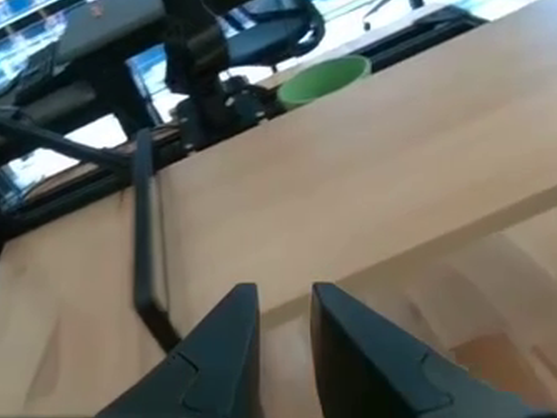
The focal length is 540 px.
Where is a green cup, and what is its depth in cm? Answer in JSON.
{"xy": [331, 75], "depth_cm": 53.7}
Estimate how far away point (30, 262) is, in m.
0.718
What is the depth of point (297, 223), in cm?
28.9
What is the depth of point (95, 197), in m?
0.803
